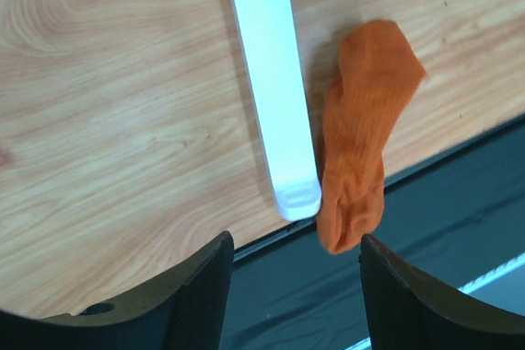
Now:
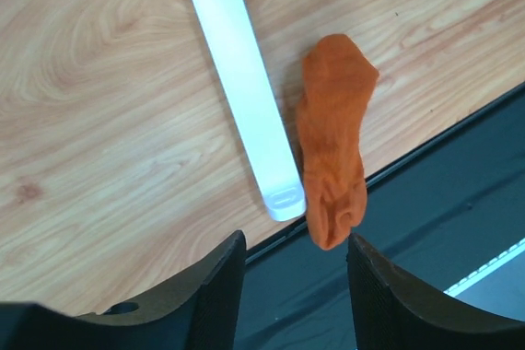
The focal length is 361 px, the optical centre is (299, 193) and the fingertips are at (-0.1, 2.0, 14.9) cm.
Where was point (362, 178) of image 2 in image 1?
[381, 181]
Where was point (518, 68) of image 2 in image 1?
out of view
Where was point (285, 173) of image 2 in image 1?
[303, 169]
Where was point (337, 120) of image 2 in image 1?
[372, 119]
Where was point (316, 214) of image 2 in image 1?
[331, 217]
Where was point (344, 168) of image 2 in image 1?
[368, 170]
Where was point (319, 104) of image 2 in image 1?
[355, 99]
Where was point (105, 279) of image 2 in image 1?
[83, 263]
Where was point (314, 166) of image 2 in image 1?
[337, 166]
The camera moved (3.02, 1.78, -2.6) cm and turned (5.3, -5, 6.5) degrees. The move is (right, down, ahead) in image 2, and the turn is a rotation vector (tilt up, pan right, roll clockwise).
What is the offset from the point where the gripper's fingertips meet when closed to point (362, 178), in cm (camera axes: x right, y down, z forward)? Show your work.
Same point in image 1: (381, 181)
Lens distortion: small
With the camera's turn undone = (381, 181) rotated by (-5.3, 5, -6.5) degrees = (415, 203)
Shift in x = 415 − 362 = 53 px
Pixels from centre = 415 − 299 = 116 px
Depth = (focal length × move right − pixels from centre × move ahead) / shift = (361 × 3.02 − 116 × (-2.6)) / 53 = (1090.22 − (-301.6)) / 53 = 1391.82 / 53 = 26.3 cm
Right of the camera = (x − centre x) × depth / focal length = (362 − 299) × 26.3 / 361 = 4.6 cm
Down from the camera = (y − centre y) × depth / focal length = (178 − 193) × 26.3 / 361 = -1.1 cm
Offset = (right, down, depth) − fingertips = (4.6, -1.1, 26.3) − (-0.1, 2.0, 14.9) = (4.7, -3.1, 11.4) cm
Between the fingers? no
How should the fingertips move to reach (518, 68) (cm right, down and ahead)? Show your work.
Same point in image 1: out of view, so can't triangulate
Estimated depth ≈ 28.1 cm
Right of the camera ≈ 17.3 cm
Down from the camera ≈ -9.9 cm
Offset = (right, down, depth) − fingertips = (17.3, -9.9, 28.1) − (-0.1, 2.0, 14.9) = (17.4, -11.9, 13.2) cm
Between the fingers? no
